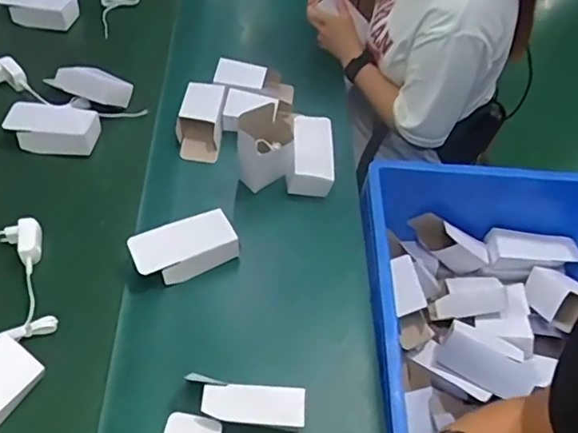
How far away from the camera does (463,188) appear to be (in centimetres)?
94.9

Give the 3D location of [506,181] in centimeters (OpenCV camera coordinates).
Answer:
(35.0, -5.6, 92.6)

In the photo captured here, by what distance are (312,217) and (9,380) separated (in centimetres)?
47.4

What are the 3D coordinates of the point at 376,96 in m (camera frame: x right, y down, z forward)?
(0.165, -0.227, 1.064)

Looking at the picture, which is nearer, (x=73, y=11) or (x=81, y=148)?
(x=81, y=148)

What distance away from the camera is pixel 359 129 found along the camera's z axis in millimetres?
1216

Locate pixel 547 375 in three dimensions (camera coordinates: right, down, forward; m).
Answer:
(0.400, 0.248, 0.893)

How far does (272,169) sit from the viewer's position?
34.13 inches

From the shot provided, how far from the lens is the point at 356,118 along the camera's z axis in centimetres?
120.0

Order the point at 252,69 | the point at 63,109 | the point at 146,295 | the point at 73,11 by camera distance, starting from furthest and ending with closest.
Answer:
the point at 73,11 → the point at 252,69 → the point at 63,109 → the point at 146,295

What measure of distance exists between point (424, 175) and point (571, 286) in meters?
0.286

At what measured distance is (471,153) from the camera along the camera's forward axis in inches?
46.19

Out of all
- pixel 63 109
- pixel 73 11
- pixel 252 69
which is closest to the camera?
pixel 63 109

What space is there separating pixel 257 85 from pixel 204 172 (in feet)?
0.687

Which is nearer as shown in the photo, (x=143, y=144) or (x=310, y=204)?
(x=310, y=204)

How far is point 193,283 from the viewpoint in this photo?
78.7 cm

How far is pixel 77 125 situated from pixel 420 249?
62.6 centimetres

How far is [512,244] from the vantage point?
995 mm

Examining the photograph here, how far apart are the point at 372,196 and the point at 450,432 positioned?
1.740 feet

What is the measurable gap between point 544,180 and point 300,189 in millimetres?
393

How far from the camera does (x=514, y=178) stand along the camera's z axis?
3.003 ft

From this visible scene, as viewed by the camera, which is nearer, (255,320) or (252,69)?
(255,320)

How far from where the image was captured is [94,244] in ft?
3.276
